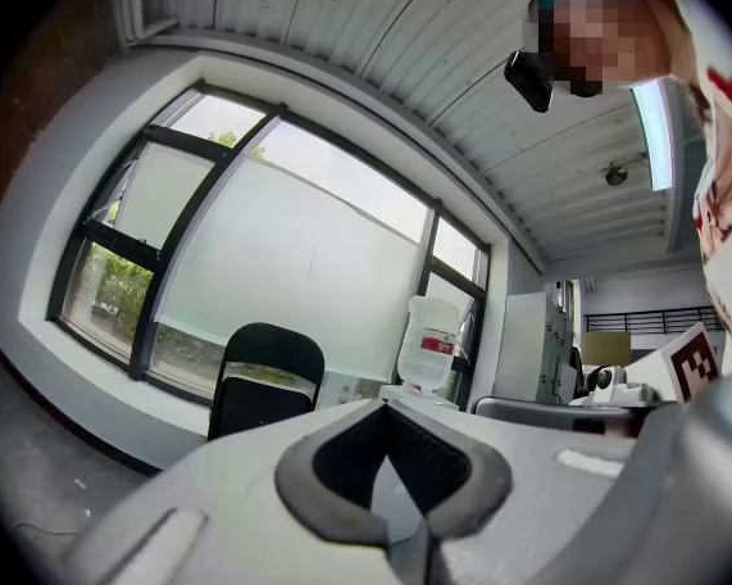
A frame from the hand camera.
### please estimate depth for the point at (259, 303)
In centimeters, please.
Around 111 cm.

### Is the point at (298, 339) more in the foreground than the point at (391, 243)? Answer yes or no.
Yes

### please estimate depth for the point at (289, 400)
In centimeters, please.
I'd estimate 72 cm.

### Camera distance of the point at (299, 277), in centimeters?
123 cm or so.

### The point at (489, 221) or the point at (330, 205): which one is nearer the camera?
I'd say the point at (330, 205).

